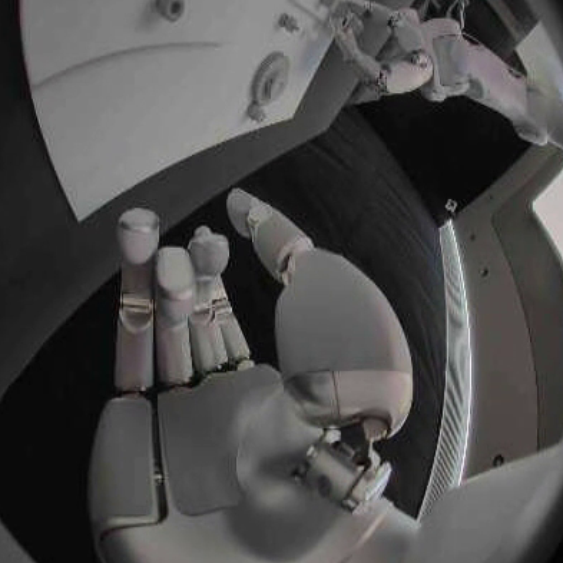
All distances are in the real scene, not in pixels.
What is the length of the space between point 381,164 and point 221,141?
1893mm

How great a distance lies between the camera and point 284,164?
1351 mm

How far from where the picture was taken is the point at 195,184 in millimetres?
246

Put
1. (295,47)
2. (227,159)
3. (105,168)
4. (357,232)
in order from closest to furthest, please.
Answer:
(105,168), (295,47), (227,159), (357,232)

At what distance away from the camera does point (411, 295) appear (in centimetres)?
134.3

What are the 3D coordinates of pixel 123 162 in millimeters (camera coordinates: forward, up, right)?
(114, 79, -131)

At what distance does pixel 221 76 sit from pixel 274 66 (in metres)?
0.069

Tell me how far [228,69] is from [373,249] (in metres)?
1.419

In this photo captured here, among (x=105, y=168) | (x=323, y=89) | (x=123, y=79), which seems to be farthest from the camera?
(x=323, y=89)

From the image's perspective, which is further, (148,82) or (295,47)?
(295,47)

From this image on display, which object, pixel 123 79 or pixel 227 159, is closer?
pixel 123 79

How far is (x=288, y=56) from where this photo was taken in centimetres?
17.9

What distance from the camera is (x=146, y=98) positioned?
0.092 m

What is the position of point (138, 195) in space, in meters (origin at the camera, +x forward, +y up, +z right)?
(0.165, 0.074, -0.156)

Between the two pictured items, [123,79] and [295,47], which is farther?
[295,47]

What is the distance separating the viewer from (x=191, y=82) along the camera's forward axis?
0.114 metres

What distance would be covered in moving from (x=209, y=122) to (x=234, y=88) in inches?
1.61

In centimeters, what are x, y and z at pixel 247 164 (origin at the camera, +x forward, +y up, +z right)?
(34.0, 18.1, -6.3)

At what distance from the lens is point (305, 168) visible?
4.530 ft

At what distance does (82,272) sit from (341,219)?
1.417 meters

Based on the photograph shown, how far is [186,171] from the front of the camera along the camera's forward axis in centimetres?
21.2

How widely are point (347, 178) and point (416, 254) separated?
2.550 ft

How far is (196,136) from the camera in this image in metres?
0.171
